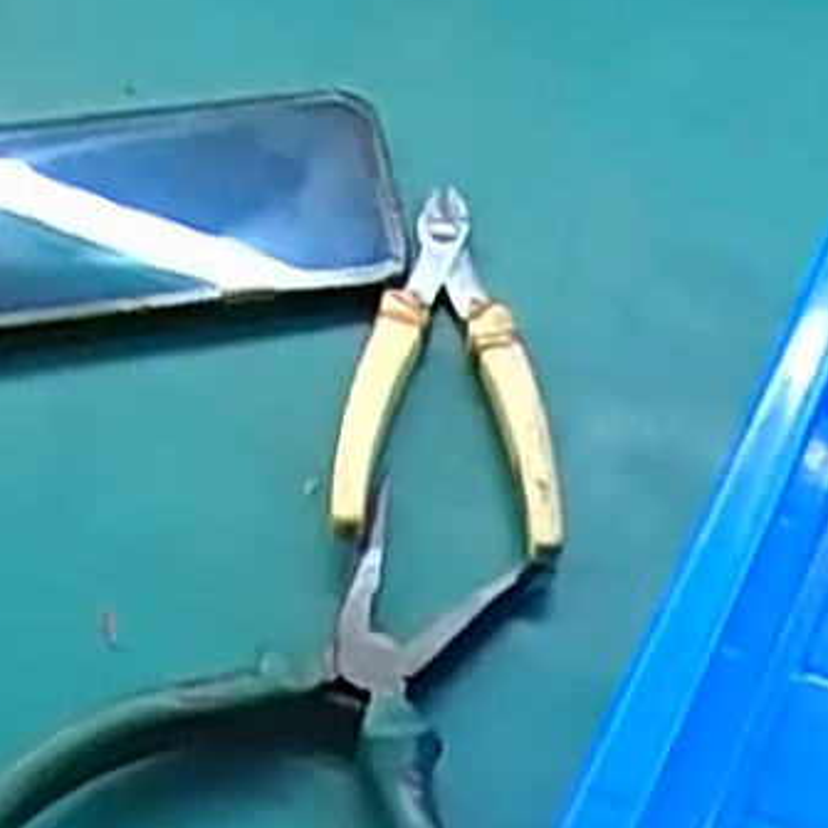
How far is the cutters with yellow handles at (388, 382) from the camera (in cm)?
50.3
